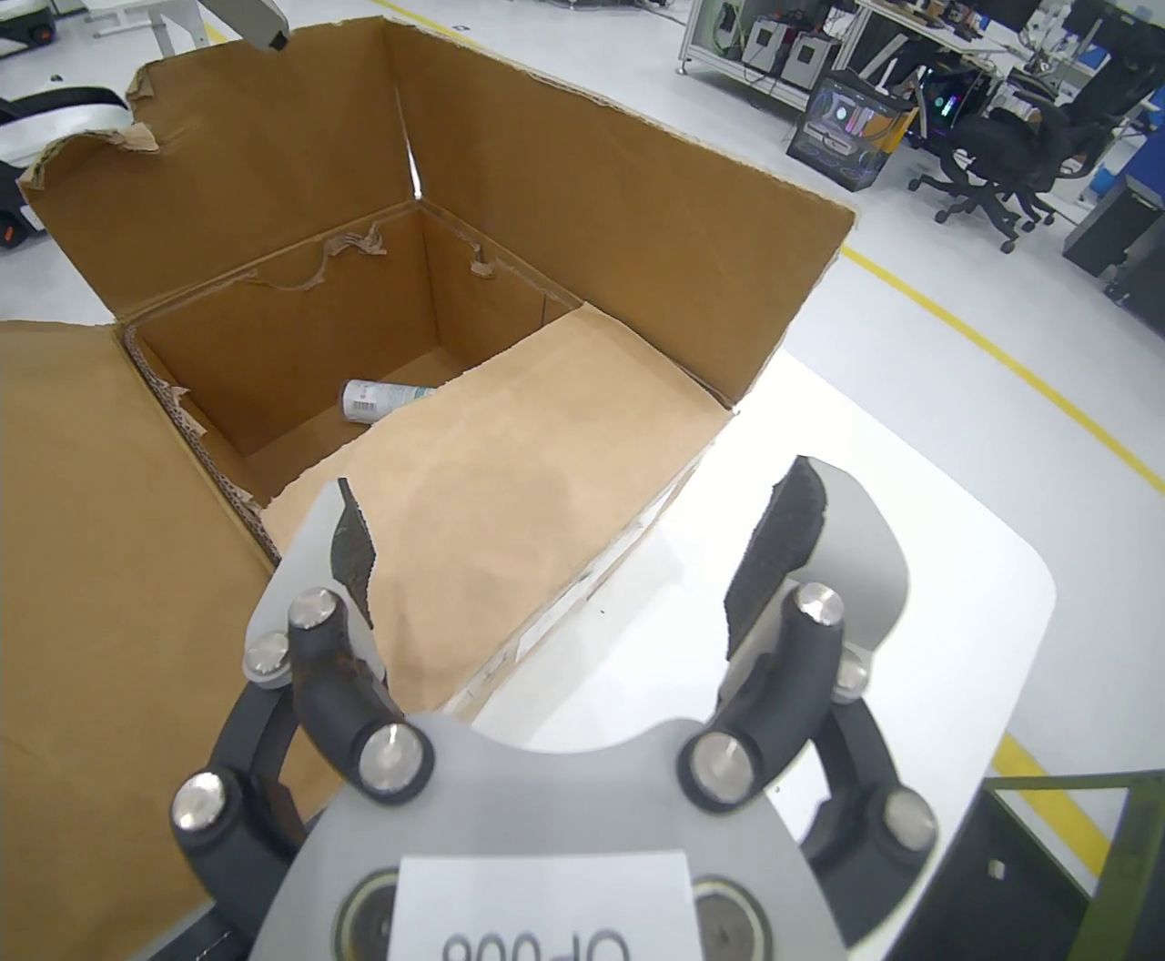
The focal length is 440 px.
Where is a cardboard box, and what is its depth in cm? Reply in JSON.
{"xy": [257, 238], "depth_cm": 27.9}
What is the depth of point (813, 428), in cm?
47.4
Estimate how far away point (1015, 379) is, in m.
1.63
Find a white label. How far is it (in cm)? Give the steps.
Pixel: (604, 905)
Edges: (394, 905), (693, 905)
Apparent span = 693 - 394 = 299 px
Physical span ≈ 3.4 cm
Distance from the camera = focal length · physical span / apparent span = 440 · 3.4 / 299 = 5.0 cm
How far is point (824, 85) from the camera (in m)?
2.18
